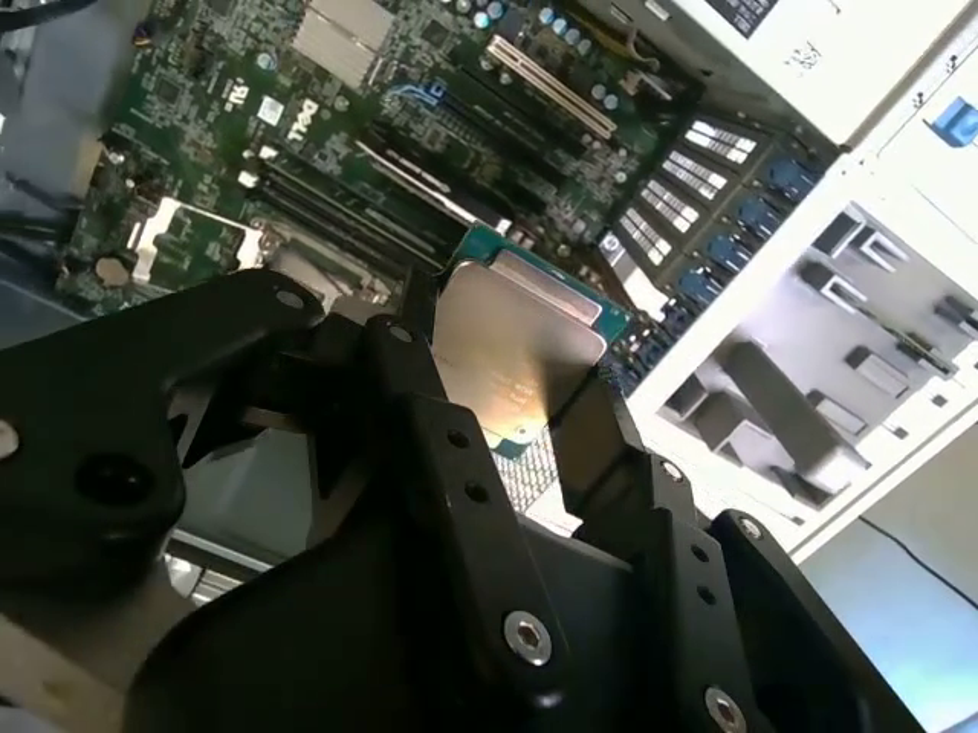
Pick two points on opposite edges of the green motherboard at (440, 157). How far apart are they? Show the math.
Real size ≈ 34.0 cm
Endpoints: (101, 157), (657, 157)
Size in pixels = 657 - 101 = 556 px
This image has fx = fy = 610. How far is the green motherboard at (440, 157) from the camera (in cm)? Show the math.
Distance from the camera = focal length · real size / size in pixels = 610 · 34.0 / 556 = 37.3 cm
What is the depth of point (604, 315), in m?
0.144
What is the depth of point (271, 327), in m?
0.095
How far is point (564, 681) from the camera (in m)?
0.060
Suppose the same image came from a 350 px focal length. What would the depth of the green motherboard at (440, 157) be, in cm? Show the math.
Distance from the camera = focal length · real size / size in pixels = 350 · 34.0 / 556 = 21.4 cm
